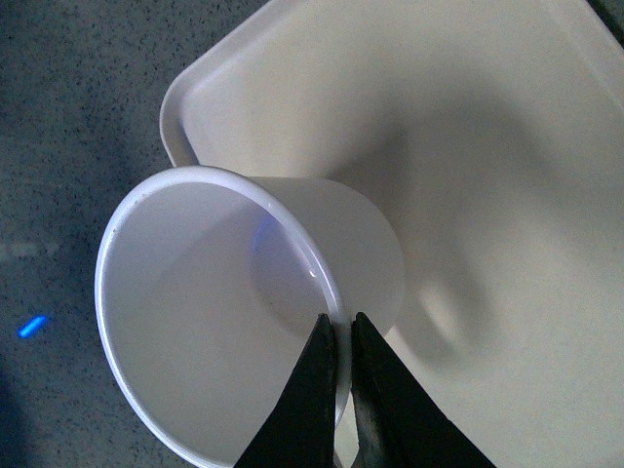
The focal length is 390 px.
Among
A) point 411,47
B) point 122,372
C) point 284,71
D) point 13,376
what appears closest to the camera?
point 122,372

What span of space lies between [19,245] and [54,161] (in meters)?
0.071

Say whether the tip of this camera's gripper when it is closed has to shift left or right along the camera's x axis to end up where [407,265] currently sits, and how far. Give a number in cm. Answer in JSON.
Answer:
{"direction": "right", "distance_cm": 4.0}

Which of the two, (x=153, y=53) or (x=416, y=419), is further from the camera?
(x=153, y=53)

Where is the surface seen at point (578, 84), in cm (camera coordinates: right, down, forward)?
(12.1, -7.0, 17.5)

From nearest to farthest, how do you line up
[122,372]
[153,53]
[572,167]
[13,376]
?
[122,372]
[572,167]
[153,53]
[13,376]

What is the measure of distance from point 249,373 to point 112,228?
81mm

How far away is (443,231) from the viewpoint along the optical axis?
19.3cm

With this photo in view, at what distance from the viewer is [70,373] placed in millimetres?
278

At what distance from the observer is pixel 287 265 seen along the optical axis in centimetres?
18.7

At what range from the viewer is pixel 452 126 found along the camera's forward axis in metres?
0.191

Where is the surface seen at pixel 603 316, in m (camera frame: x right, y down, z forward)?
(0.130, 0.035, 0.172)

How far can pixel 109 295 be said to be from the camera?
0.408 feet

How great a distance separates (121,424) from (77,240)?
0.430ft

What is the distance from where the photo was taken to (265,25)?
0.221 m

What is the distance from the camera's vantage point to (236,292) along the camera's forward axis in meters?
0.183

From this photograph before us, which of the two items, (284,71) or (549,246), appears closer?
(549,246)

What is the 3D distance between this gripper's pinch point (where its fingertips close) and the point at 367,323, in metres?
0.009

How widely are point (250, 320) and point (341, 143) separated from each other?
10.4 cm

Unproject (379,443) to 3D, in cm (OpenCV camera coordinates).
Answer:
(1.2, 3.5, 6.7)

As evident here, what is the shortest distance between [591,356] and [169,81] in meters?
0.275

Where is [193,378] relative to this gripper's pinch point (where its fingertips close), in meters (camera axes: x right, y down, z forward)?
(-0.052, 0.029, 0.042)

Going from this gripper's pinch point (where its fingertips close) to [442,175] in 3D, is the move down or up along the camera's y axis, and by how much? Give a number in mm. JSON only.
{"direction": "up", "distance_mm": 54}

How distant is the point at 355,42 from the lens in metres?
0.207

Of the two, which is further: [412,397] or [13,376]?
[13,376]

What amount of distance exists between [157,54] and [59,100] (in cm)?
8.6

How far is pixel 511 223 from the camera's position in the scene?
18.3 cm
